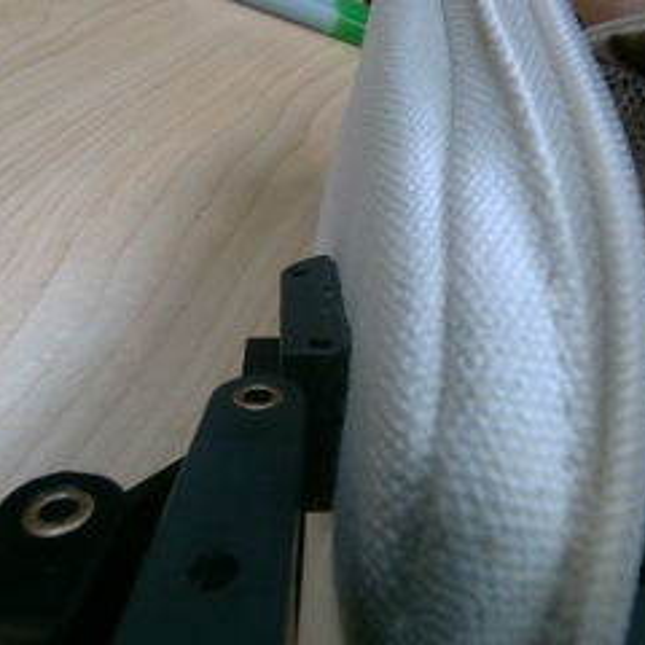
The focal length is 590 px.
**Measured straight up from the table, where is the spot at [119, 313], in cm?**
Relative to the table, the height of the spot at [119, 313] is 0.0 cm.

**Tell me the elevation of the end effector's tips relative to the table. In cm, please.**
The tool tip's height over the table is 7.1 cm.

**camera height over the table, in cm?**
The camera is 15.4 cm above the table.

